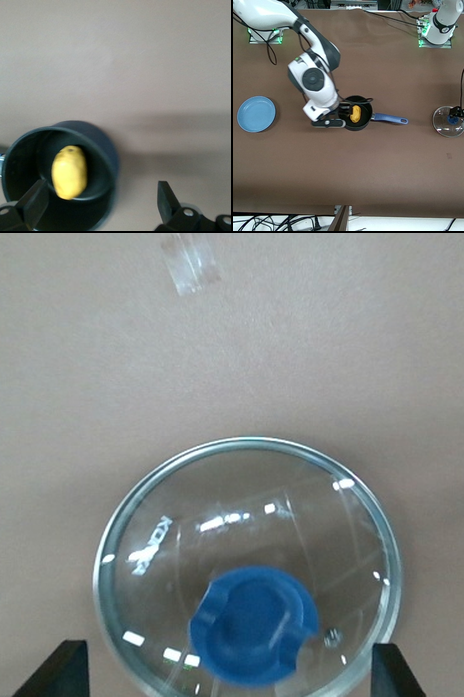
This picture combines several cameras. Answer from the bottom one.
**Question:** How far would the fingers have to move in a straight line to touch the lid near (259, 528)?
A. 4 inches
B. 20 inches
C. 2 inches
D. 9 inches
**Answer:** A

